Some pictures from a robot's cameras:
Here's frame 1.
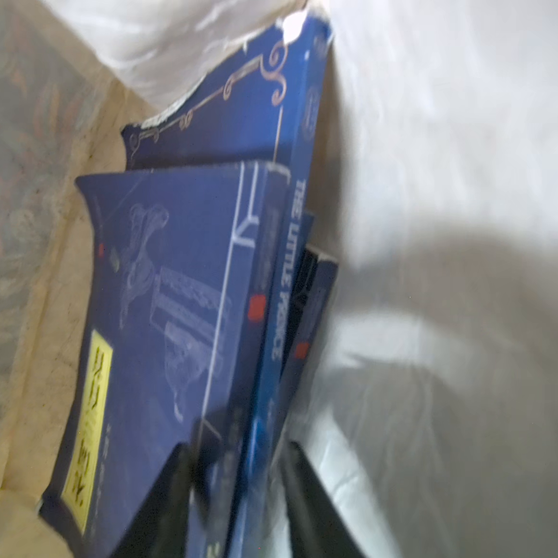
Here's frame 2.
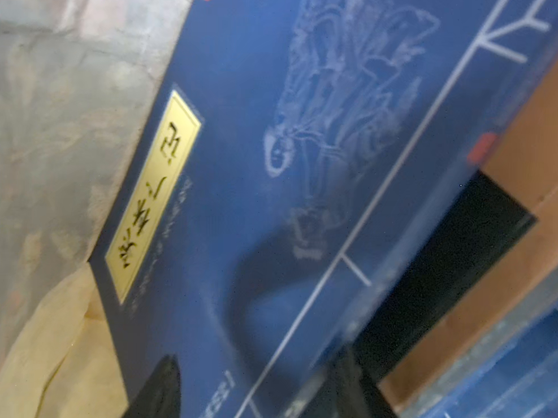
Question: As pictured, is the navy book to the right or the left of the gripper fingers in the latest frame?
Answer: right

